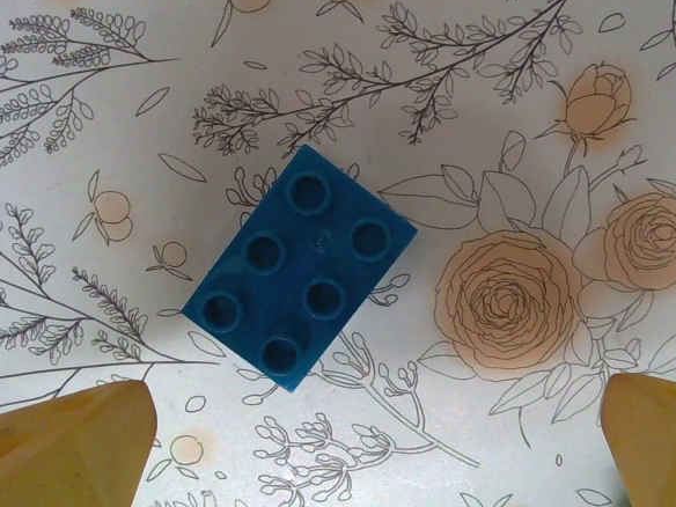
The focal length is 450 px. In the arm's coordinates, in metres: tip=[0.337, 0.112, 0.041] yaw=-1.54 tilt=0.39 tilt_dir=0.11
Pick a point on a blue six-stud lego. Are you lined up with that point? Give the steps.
Blue six-stud lego: pixel (299, 281)
Going straight down, the gripper lands at: (381, 355)
Gap right in the picture ≈ -0.017 m
Gap up in the picture ≈ 0.025 m
Picture right, in the arm's axes = (cos(yaw), sin(yaw)) = (cos(-1.54), sin(-1.54)) = (0.031, -1.000)
Picture up, in the arm's axes = (-sin(yaw), cos(yaw)) = (1.000, 0.031)
Move = gap right * picture right + gap up * picture up = -0.017 * (0.031, -1.000) + 0.025 * (1.000, 0.031) = (0.024, 0.018) m
Goal = tip + move = (0.337, 0.112) + (0.024, 0.018) = (0.361, 0.130) m
Length of the move = sqrt(0.024^2 + 0.018^2) = 0.030 m
Lined up (within 0.02 m)? 0.030 >= 0.02, so no
